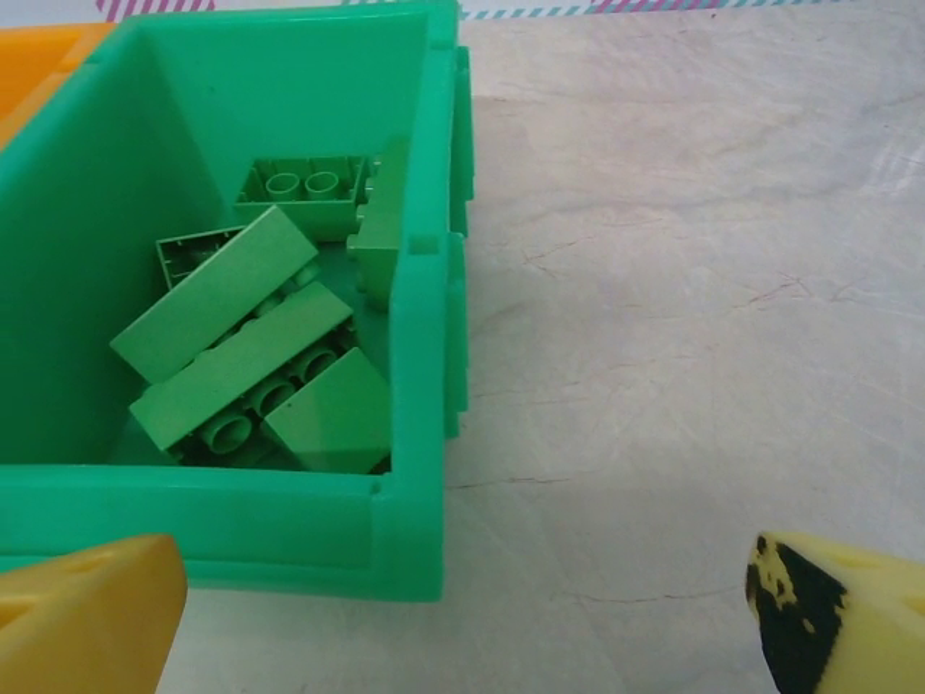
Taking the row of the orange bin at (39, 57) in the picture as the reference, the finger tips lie below it.
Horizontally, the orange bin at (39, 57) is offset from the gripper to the left.
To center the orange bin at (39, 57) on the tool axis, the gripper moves 0.155m left and 0.077m up.
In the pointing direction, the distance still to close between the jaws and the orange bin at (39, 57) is 0.164m.
